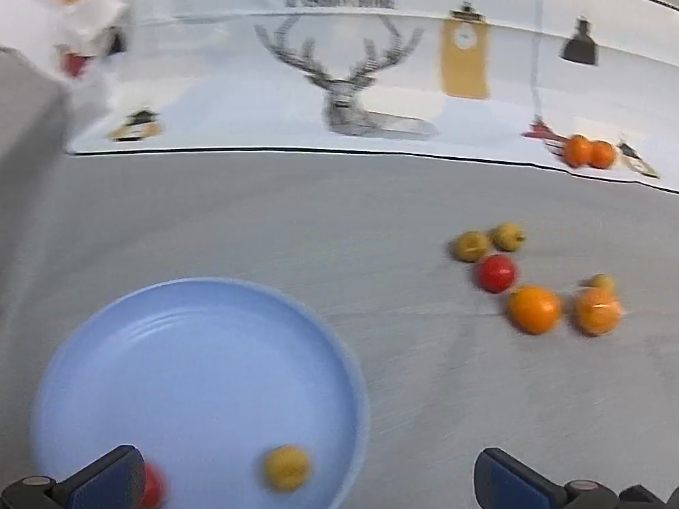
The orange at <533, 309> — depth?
~35.6 cm.

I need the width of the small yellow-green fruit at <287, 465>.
~2.6 cm.

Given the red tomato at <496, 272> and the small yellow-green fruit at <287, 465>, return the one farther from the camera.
The red tomato.

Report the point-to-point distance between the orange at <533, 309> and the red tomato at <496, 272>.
~4.4 cm.

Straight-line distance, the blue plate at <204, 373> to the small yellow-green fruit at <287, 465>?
~8.6 cm.

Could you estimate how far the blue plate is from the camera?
~31.7 cm.

